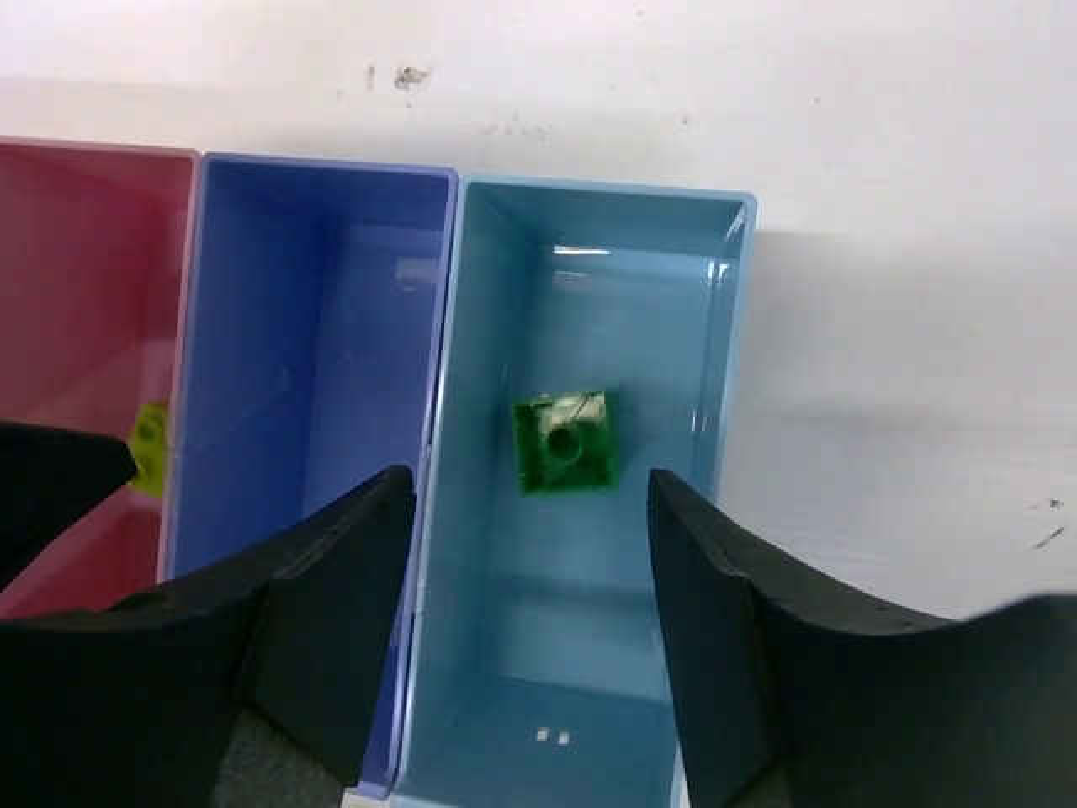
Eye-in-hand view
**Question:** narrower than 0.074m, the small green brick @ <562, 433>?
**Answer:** Yes.

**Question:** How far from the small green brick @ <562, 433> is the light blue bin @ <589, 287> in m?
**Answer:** 0.05

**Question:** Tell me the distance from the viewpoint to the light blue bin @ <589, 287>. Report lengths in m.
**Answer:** 0.23

